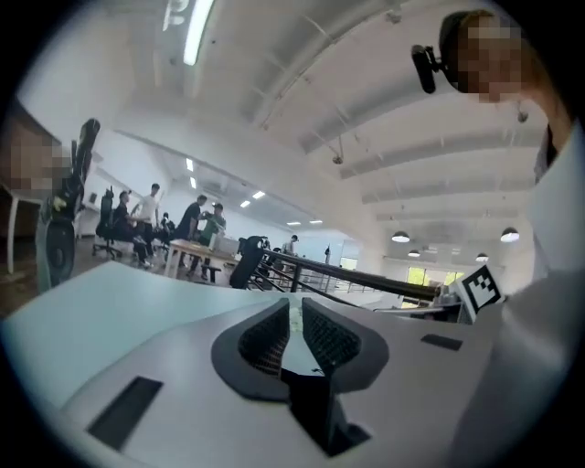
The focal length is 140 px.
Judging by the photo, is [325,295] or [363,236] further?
[363,236]

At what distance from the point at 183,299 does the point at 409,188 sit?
5.161 metres

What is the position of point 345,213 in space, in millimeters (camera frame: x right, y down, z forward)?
(1668, -618, 4177)

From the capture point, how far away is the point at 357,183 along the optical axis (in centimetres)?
403.6

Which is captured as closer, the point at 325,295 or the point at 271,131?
the point at 325,295

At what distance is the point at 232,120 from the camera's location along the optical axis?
2.177 meters

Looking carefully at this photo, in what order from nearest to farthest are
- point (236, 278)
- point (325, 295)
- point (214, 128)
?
point (325, 295) < point (236, 278) < point (214, 128)

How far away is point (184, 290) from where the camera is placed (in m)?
0.487

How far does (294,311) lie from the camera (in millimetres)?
482

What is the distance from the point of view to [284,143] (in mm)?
2871

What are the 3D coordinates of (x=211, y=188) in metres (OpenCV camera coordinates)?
(-3.438, -1.866, 5.175)

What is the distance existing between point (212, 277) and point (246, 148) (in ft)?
7.847

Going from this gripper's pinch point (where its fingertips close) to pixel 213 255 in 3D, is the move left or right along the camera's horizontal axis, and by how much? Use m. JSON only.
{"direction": "left", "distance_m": 1.107}

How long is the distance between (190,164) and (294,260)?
4.608 meters

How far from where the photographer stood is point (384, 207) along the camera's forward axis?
15.430 ft

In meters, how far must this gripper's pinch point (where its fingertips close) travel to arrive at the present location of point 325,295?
1.063

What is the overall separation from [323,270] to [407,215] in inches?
203.79

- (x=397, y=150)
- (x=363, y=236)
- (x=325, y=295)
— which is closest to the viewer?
(x=325, y=295)

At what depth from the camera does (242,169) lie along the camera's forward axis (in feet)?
7.820

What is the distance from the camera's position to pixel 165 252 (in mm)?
3211

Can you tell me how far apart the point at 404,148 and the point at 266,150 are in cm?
308.6

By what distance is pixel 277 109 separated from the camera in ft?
6.931

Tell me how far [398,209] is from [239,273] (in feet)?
18.643

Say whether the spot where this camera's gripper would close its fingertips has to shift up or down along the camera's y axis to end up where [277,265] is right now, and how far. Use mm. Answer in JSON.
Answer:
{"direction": "down", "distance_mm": 807}

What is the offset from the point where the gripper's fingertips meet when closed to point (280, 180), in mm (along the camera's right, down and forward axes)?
(-288, -1179, 2729)

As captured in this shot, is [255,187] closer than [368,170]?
Yes

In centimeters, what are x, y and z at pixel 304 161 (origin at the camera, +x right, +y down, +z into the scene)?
(29.1, -179.7, 321.7)
